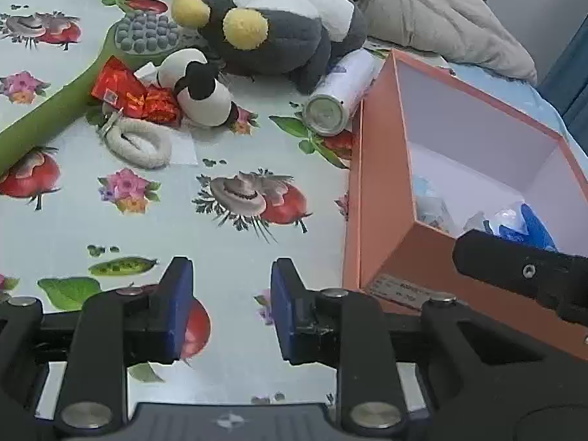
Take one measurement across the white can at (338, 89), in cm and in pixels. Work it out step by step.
True span ≈ 5.5 cm
Edges: (323, 79), (359, 103)
Apparent span = √((359 - 323)² + (103 - 79)²) = 43 px
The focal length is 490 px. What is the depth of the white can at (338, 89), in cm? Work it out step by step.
Depth = focal length · true span / apparent span = 490 · 5.5 / 43 = 62.7 cm
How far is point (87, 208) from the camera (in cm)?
41.4
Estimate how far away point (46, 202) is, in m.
0.403
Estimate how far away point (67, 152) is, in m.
0.457
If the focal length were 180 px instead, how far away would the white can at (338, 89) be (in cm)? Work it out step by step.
Depth = focal length · true span / apparent span = 180 · 5.5 / 43 = 23.0 cm
